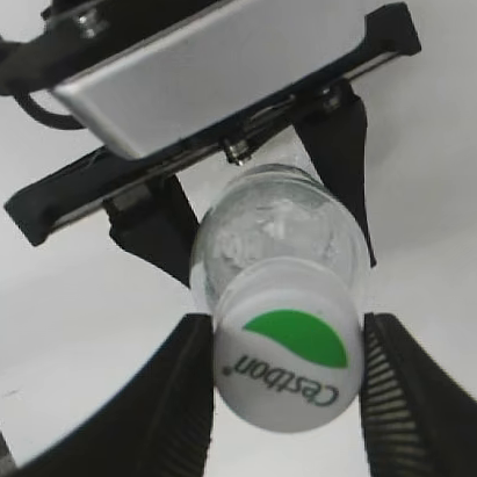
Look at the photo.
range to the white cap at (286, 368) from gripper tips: 0.5 cm.
